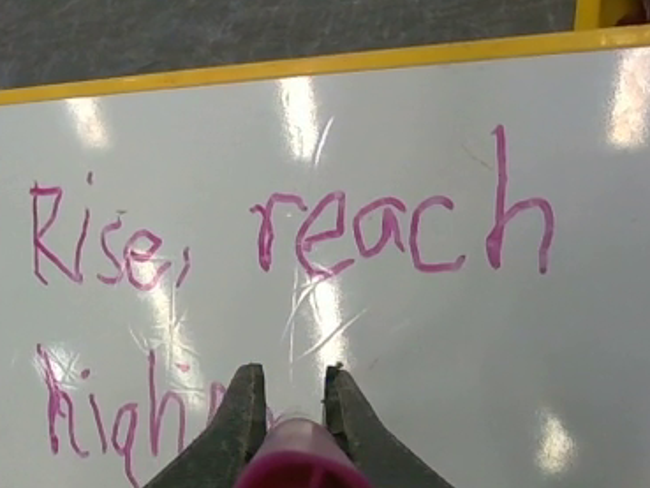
Find the real distance, not the image one, between the spot at pixel (7, 399) and the spot at pixel (605, 94). Answer in mm.
=> About 263 millimeters apart.
Is the spot at pixel (7, 399) further away from the camera than the spot at pixel (575, 111)? Yes or no?
=> Yes.
what depth is the spot at pixel (605, 94) at
Answer in mm.
=> Somewhere near 197 millimeters.
I want to know how far the spot at pixel (291, 25) is from the camera. Answer in mm.
=> That's 532 millimeters.
Need the farther of the spot at pixel (43, 372) and the spot at pixel (627, 29) from the camera.
=> That's the spot at pixel (43, 372).
camera to the spot at pixel (238, 286) distance pls
Answer in mm.
=> It's about 247 millimeters away.
Estimate the distance that separates the spot at pixel (43, 372) and the spot at pixel (627, 29). Answer in mm.
=> I get 250 millimeters.
what's the real distance the spot at pixel (238, 286) to the spot at pixel (575, 111)
Answer in mm.
=> 124 millimeters
